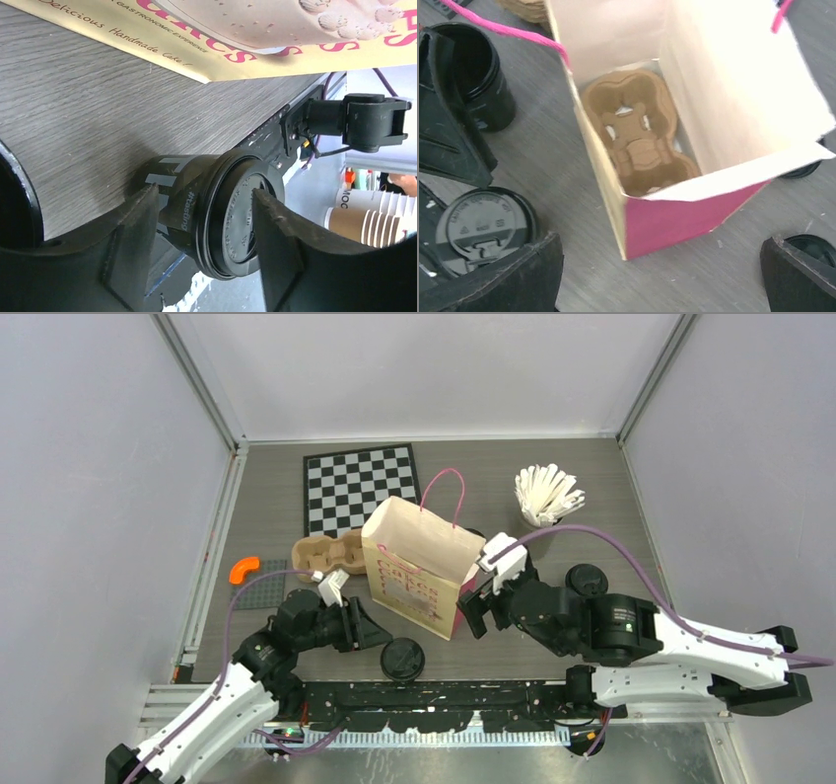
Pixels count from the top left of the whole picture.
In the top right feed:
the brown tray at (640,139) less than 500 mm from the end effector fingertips yes
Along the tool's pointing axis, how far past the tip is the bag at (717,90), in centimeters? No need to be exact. 18 cm
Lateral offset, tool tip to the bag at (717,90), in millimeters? 45 mm right
